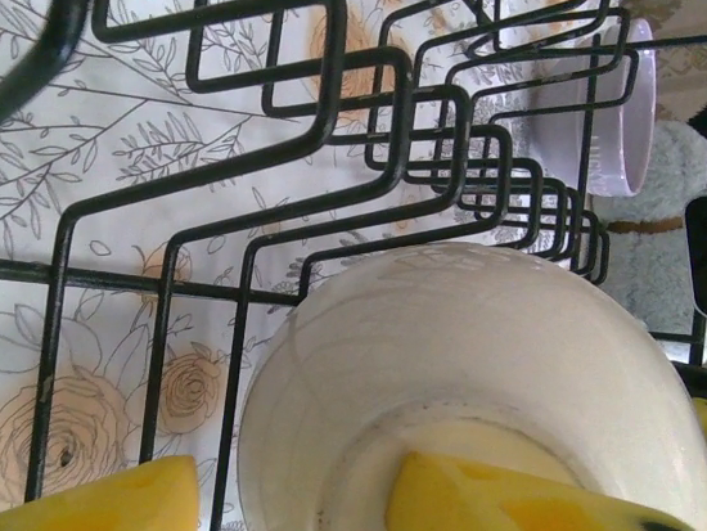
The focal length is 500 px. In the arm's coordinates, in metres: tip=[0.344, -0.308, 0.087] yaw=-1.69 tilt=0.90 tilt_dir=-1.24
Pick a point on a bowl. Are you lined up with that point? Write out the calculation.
Bowl: pixel (464, 358)
Where the gripper would land if it went straight down: (309, 475)
Gap right in the picture ≈ 0.022 m
Gap up in the picture ≈ 0.022 m
Picture right, in the arm's axes = (cos(yaw), sin(yaw)) = (cos(-1.69), sin(-1.69)) = (-0.119, -0.993)
Picture up, in the arm's axes = (-sin(yaw), cos(yaw)) = (0.993, -0.119)
Move = gap right · picture right + gap up · picture up = 0.022 · (-0.119, -0.993) + 0.022 · (0.993, -0.119) = (0.019, -0.024) m
New position = tip + move = (0.344, -0.308) + (0.019, -0.024) = (0.363, -0.332) m
Distance to move = √(0.019² + (-0.024)²) = 0.031 m
Lined up (within 0.02 m)? 0.031 ≥ 0.02, so no
